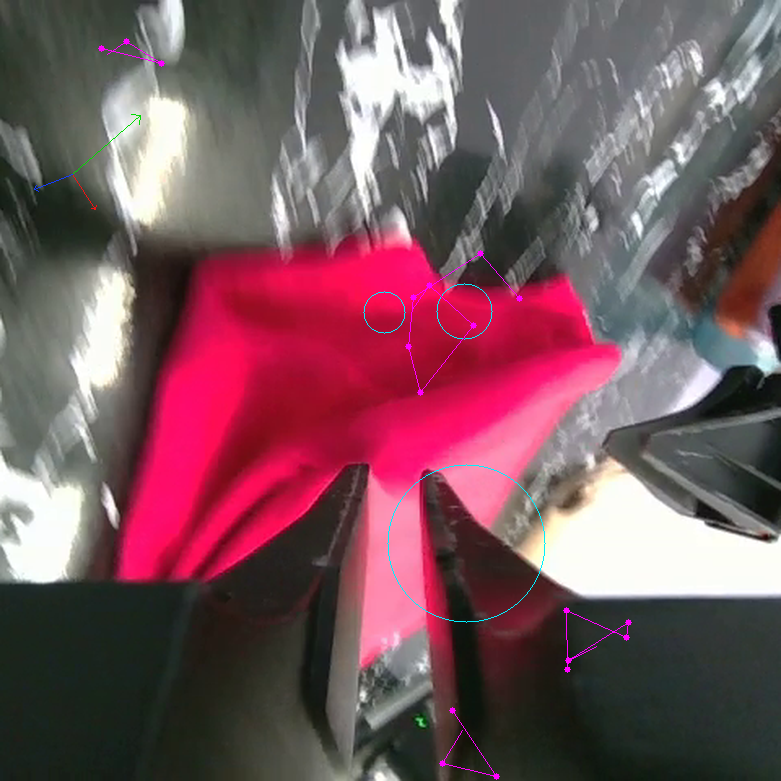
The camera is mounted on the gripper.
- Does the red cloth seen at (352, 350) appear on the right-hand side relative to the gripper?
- no
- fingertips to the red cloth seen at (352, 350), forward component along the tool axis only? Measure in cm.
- 6.2 cm
